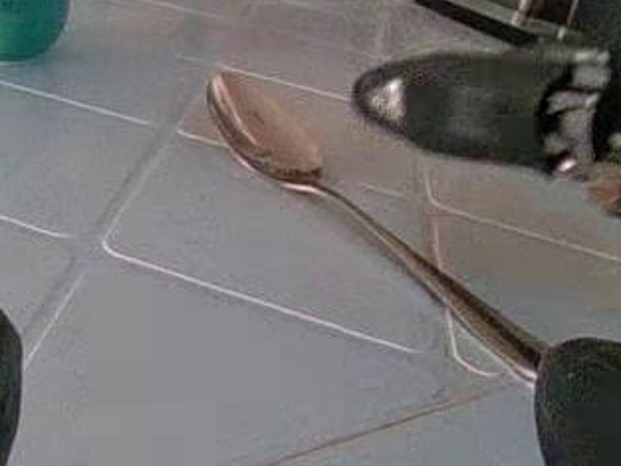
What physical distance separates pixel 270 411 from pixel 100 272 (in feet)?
0.218

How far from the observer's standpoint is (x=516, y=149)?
229mm

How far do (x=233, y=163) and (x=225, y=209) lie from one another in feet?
0.131

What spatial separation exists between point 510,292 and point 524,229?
51 mm

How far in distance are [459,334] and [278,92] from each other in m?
0.195

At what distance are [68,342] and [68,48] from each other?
239mm

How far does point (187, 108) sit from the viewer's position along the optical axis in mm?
348

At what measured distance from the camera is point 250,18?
0.518 meters

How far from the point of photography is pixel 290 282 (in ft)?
0.776

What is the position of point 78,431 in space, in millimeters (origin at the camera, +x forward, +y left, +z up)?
(162, 48, -41)

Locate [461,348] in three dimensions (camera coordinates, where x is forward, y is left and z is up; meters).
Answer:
(0.227, -0.041, -0.032)

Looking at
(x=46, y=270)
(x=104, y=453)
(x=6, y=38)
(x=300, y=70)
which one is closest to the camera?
(x=104, y=453)

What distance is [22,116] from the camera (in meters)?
0.303

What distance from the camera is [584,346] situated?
9.8 cm

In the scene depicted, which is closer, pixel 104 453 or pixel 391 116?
pixel 104 453

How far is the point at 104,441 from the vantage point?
0.162 meters

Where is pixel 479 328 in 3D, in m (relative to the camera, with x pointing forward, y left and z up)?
(0.238, -0.048, -0.028)

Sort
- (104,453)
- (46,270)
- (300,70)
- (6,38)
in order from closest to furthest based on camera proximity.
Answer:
(104,453) < (46,270) < (6,38) < (300,70)

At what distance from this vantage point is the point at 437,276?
260 millimetres

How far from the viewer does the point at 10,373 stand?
0.093 m

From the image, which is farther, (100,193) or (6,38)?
(6,38)

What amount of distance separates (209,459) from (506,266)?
0.477 feet
